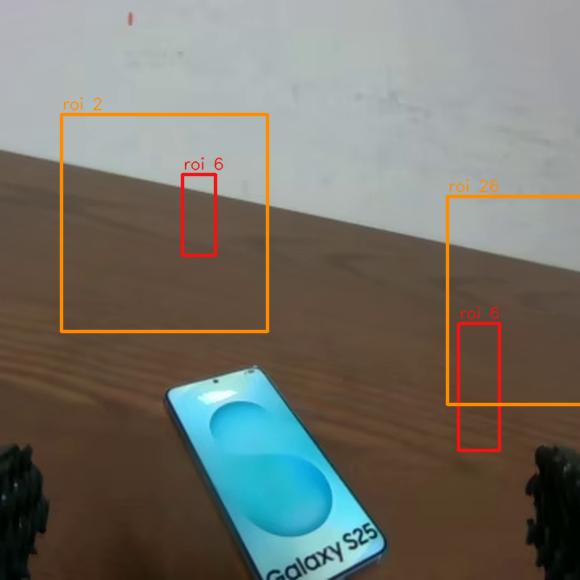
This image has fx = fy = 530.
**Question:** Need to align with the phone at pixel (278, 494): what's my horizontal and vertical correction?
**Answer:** 1cm left / 14cm down

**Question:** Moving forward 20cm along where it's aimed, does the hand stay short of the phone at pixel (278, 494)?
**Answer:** no

